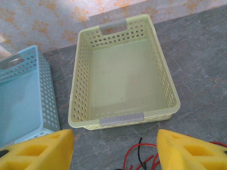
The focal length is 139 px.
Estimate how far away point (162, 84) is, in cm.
33.3
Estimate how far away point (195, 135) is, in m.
0.278
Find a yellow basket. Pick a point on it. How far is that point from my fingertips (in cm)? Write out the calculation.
Where the fingertips would meet: at (115, 135), depth ≈ 9.3 cm
Yellow basket: at (122, 78), depth ≈ 38.7 cm
Ahead = object depth - fingertip depth = 38.7 - 9.3 = 29.4 cm
Right of the fingertips ≈ 2.1 cm
Down from the fingertips ≈ -5.1 cm
Total distance = √(ahead² + right² + down²) = √(29.4² + 2.1² + (-5.1)²) = 29.9 cm
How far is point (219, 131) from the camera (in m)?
0.272
